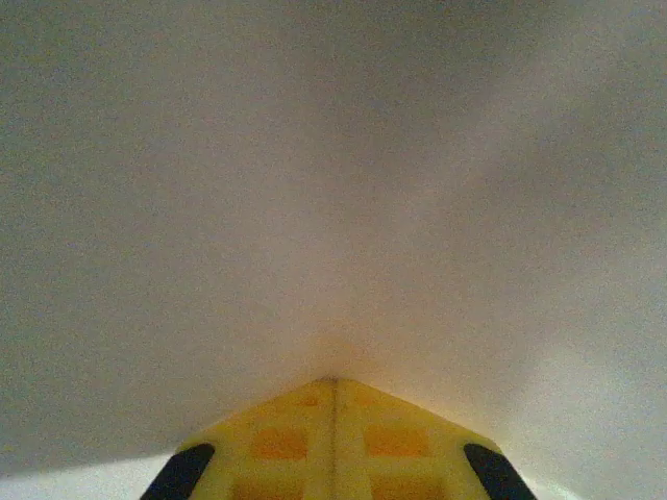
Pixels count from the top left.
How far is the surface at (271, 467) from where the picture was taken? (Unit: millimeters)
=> 59 millimeters
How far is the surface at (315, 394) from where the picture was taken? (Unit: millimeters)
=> 82 millimeters
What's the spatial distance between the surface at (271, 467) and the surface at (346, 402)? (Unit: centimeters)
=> 2.2 centimeters
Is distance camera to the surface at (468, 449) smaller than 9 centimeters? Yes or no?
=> Yes
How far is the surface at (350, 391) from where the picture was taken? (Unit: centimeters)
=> 8.3 centimeters
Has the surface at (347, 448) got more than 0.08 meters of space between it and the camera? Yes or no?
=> No
